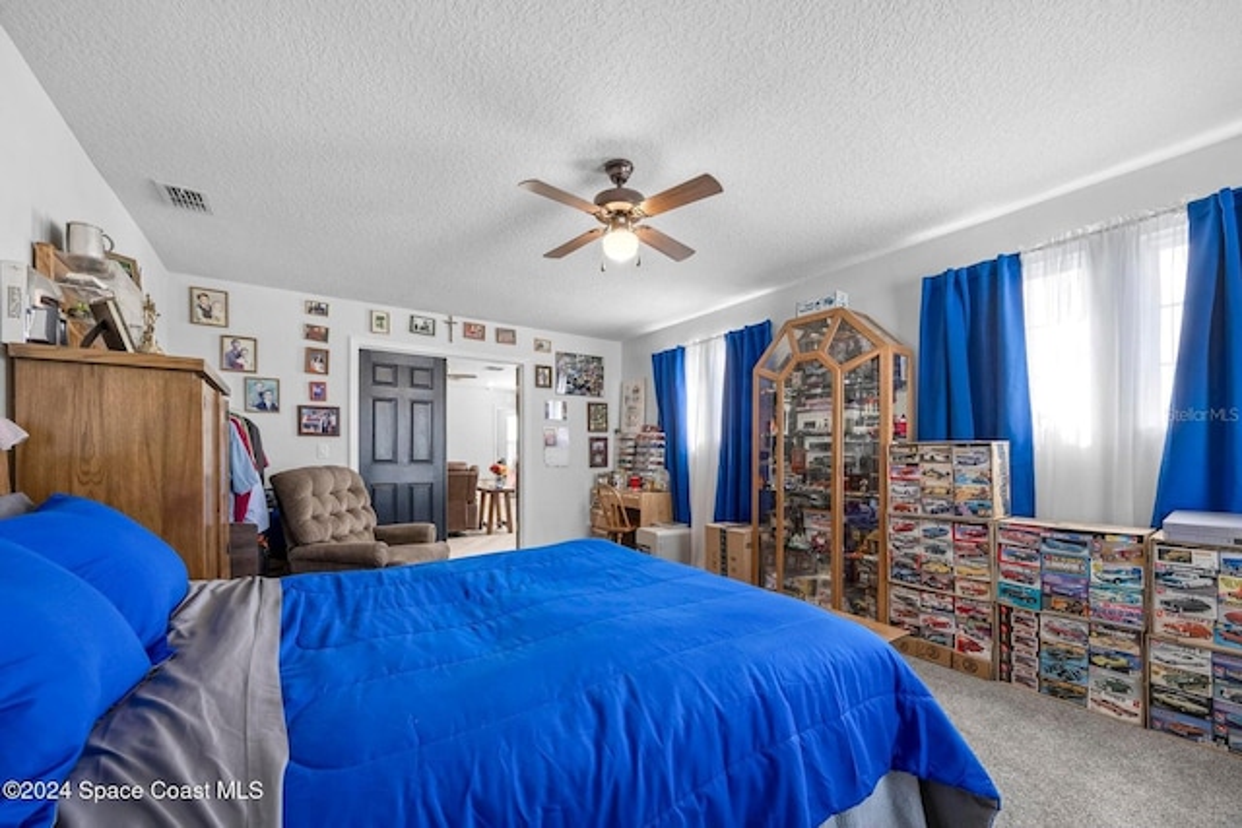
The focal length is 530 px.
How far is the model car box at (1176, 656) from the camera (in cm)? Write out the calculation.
Opposite edges: (1149, 651), (1211, 664)
Actual size ≈ 25.8 cm
Apparent size = √((1211 - 1149)² + (664 - 651)²) = 63 px
Depth = focal length · actual size / apparent size = 530 · 25.8 / 63 = 217.0 cm
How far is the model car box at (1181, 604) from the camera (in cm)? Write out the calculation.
Opposite edges: (1155, 601), (1215, 606)
Actual size ≈ 24.8 cm
Apparent size = √((1215 - 1155)² + (606 - 601)²) = 60 px
Depth = focal length · actual size / apparent size = 530 · 24.8 / 60 = 219.1 cm
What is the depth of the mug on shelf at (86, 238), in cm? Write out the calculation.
Opposite edges: (64, 240), (114, 241)
Actual size ≈ 18.8 cm
Apparent size = √((114 - 64)² + (241 - 240)²) = 50 px
Depth = focal length · actual size / apparent size = 530 · 18.8 / 50 = 199.3 cm
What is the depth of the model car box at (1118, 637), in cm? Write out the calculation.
Opposite edges: (1088, 637), (1142, 642)
Actual size ≈ 23.9 cm
Apparent size = √((1142 - 1088)² + (642 - 637)²) = 54 px
Depth = focal length · actual size / apparent size = 530 · 23.9 / 54 = 234.6 cm
